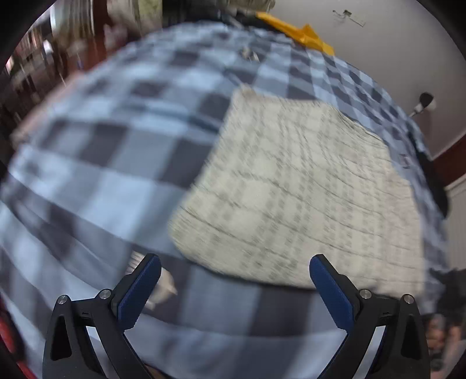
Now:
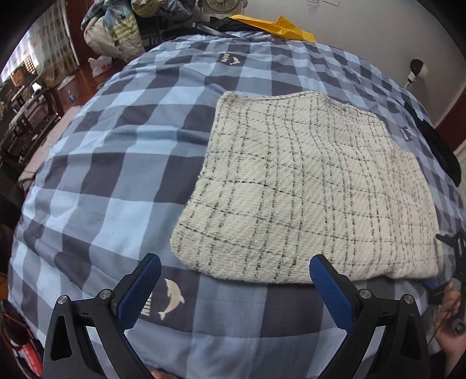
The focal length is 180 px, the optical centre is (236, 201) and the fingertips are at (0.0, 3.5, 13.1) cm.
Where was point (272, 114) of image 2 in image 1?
[286, 116]
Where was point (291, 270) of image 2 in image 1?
[288, 272]
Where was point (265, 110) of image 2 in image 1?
[279, 111]
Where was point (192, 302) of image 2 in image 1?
[183, 294]
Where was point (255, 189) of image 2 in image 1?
[265, 187]
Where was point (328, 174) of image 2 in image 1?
[332, 185]
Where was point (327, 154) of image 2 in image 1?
[333, 166]
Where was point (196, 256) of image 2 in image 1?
[196, 246]
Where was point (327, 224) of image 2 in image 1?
[326, 232]
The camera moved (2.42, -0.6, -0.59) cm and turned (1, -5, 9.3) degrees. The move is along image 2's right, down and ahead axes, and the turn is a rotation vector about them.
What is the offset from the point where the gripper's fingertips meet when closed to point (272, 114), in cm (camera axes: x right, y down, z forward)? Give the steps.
In image 1: (286, 116)
Lens distortion: large, but it mostly cancels out here
With the camera's turn undone = (286, 116) rotated by (-1, 5, -9.3) degrees = (288, 109)
Shift in x = 288 − 272 = 16 px
Pixels from centre = 288 − 236 = 52 px
Depth = (focal length × move right − pixels from centre × move ahead) / shift = (180 × 2.42 − 52 × (-0.59)) / 16 = (435.6 − (-30.68)) / 16 = 466.28 / 16 = 29.1 cm
Right of the camera ≈ 6.6 cm
Down from the camera ≈ -15.7 cm
From the fingertips = (right, down, depth) − fingertips = (6.6, -15.7, 29.1) − (0.0, 3.5, 13.1) = (6.6, -19.2, 16.0) cm
If I closed now, would that point be between the fingertips? no
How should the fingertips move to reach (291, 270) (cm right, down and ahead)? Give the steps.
In image 1: (288, 272)
Lens distortion: small
With the camera's turn undone = (288, 272) rotated by (-1, 5, -9.3) degrees = (318, 267)
Shift in x = 318 − 291 = 27 px
Pixels from centre = 318 − 236 = 82 px
Depth = (focal length × move right − pixels from centre × move ahead) / shift = (180 × 2.42 − 82 × (-0.59)) / 27 = (435.6 − (-48.38)) / 27 = 483.98 / 27 = 17.9 cm
Right of the camera ≈ 6.1 cm
Down from the camera ≈ 7.5 cm
From the fingertips = (right, down, depth) − fingertips = (6.1, 7.5, 17.9) − (0.0, 3.5, 13.1) = (6.1, 4.0, 4.8) cm
If I closed now, would that point be between the fingertips? no
